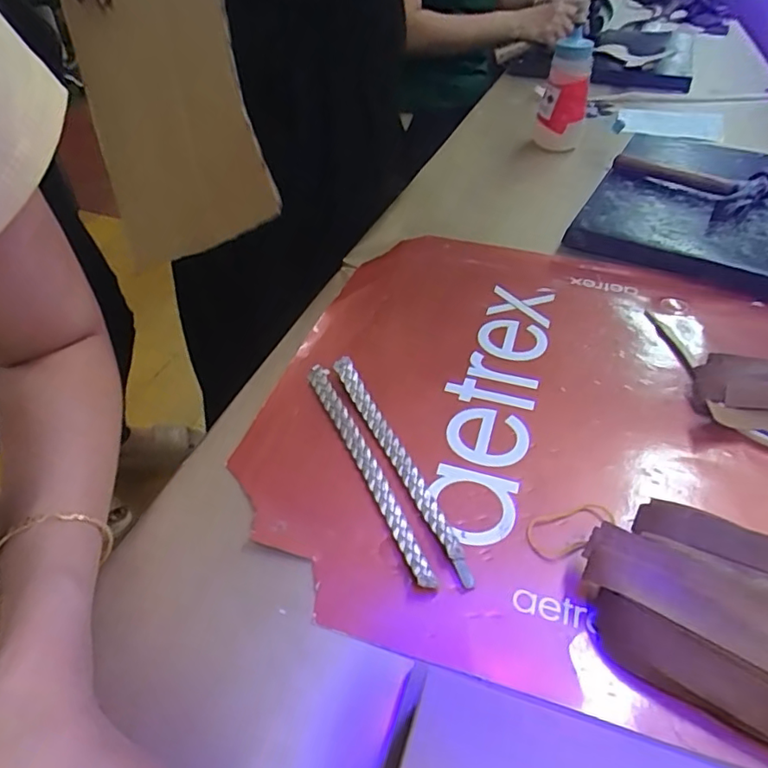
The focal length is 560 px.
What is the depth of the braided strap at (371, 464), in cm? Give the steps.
Opposite edges: (314, 366), (433, 591)
Physical size ≈ 16.6 cm
Size in the image = √((433 - 314)² + (591 - 366)²) = 255 px
Distance = focal length × physical size / size in the image = 560 × 16.6 / 255 = 36.5 cm
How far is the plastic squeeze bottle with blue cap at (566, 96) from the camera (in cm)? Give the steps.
Opposite edges: (580, 26), (545, 150)
Physical size ≈ 16.9 cm
Size in the image = √((580 - 545)² + (150 - 26)²) = 129 px
Distance = focal length × physical size / size in the image = 560 × 16.9 / 129 = 73.4 cm
